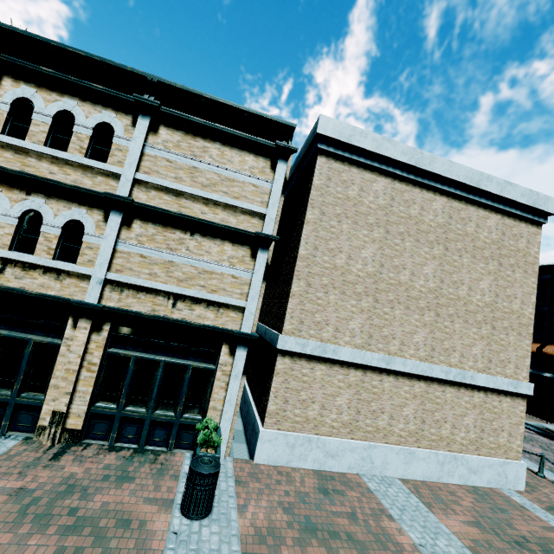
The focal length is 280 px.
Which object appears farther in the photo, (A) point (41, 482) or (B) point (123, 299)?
(B) point (123, 299)

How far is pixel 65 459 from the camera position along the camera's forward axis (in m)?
6.18

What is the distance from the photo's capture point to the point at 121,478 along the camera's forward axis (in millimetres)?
5957

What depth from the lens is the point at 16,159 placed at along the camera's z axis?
7.05 m

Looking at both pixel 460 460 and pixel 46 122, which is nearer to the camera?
pixel 46 122

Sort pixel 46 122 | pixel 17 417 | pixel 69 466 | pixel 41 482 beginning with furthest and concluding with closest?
pixel 46 122 > pixel 17 417 > pixel 69 466 > pixel 41 482

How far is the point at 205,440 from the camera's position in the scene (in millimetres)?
6219

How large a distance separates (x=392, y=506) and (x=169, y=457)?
5731 mm

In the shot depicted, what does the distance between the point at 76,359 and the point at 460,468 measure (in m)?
11.7

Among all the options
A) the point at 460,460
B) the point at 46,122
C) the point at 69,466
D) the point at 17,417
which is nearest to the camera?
the point at 69,466

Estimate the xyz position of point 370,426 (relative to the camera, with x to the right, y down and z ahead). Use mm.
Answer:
(2848, 4569, 8477)

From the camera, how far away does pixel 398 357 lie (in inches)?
349

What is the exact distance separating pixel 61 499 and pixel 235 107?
387 inches

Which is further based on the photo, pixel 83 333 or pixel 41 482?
pixel 83 333

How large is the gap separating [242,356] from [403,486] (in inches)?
236

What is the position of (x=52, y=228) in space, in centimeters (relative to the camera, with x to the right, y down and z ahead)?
(-574, -125, 707)

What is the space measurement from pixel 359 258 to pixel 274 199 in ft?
10.7

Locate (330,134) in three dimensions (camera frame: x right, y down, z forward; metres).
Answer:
(1.67, -4.48, 8.71)

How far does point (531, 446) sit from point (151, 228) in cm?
2161

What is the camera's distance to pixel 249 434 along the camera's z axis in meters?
8.81

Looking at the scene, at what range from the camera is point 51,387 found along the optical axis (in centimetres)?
680

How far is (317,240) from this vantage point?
8.62 metres

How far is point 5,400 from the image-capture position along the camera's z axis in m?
6.70
